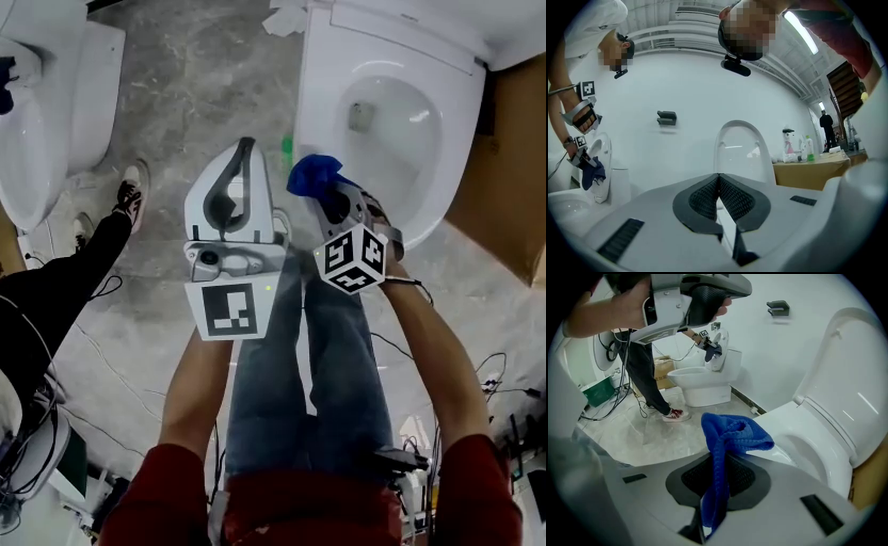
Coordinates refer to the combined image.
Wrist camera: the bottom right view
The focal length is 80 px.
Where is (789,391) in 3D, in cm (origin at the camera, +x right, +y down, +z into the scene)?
(58.3, -15.8, 54.0)

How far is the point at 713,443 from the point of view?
0.103 meters

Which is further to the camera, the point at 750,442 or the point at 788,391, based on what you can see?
the point at 788,391

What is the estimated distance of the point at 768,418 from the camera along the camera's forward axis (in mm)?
208

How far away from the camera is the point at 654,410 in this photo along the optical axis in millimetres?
820

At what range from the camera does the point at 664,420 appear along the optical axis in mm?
699

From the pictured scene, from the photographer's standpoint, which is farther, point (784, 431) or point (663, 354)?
point (663, 354)

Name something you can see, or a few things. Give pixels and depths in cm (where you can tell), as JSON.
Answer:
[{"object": "seat", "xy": [790, 431], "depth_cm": 18.2}, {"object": "lid", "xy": [845, 375]}, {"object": "blue cloth", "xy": [731, 434], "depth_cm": 10.1}]

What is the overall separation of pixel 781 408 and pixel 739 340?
1.096m

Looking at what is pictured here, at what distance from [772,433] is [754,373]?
839 mm

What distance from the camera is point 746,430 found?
10.7 centimetres

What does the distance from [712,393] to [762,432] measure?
84.8cm

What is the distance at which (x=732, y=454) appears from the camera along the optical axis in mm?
91

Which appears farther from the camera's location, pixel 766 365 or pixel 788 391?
pixel 766 365

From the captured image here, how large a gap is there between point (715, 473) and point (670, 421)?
0.784 metres

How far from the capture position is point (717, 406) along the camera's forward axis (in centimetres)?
95.0

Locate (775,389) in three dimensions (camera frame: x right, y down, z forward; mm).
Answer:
(520, -196, 650)

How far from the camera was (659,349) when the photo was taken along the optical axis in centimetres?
156.8
